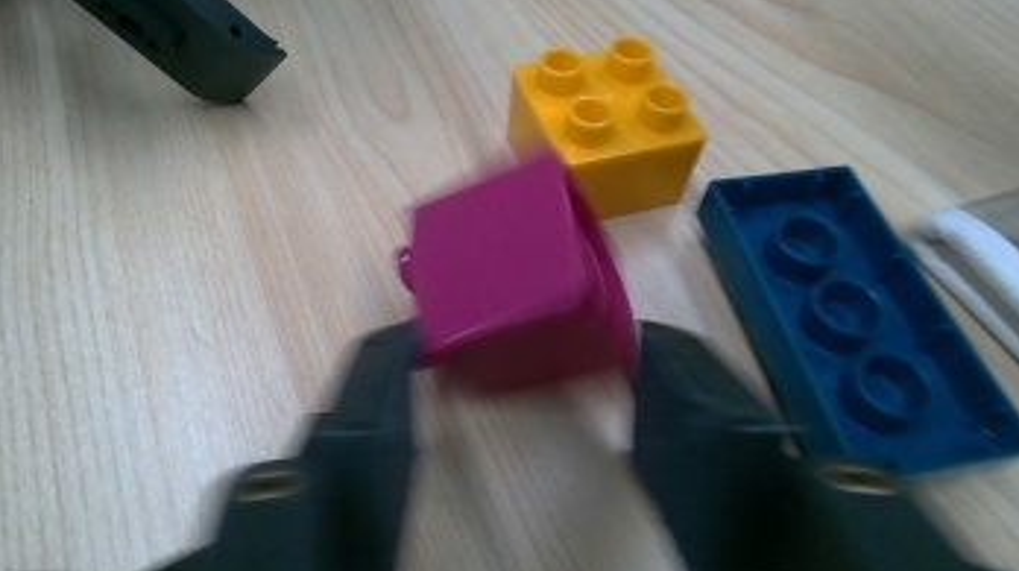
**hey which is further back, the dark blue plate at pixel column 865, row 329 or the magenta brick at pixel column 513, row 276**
dark blue plate

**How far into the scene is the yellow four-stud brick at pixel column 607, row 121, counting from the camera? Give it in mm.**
124

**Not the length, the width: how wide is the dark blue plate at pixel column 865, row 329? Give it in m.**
0.034

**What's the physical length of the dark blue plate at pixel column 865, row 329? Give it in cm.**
6.2

